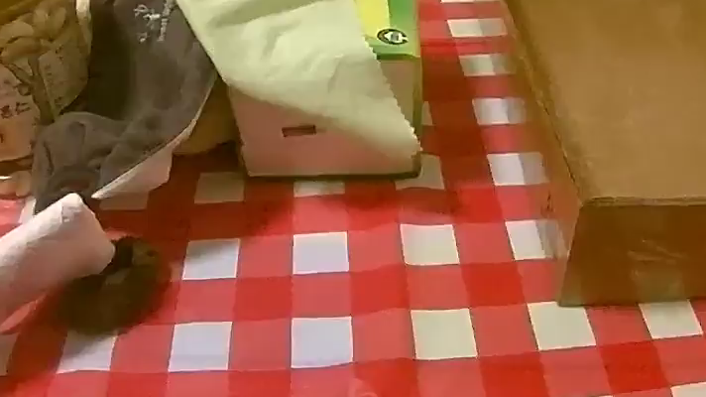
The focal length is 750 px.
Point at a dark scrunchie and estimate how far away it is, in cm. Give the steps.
Position in the image: (116, 288)
Edges: (77, 332), (157, 252)
Apparent size = √((157 − 77)² + (332 − 252)²) = 113 px
Real size ≈ 5.4 cm
Depth = focal length × real size / apparent size = 750 × 5.4 / 113 = 35.8 cm
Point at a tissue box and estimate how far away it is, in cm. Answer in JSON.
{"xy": [338, 144], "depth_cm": 38.1}
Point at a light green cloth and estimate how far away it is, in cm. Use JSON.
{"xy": [290, 25], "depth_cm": 34.3}
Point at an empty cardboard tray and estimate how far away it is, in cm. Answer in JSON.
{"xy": [696, 104], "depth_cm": 43.3}
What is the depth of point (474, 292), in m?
0.340
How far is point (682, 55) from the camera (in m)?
0.477
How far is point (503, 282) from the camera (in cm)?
34.5
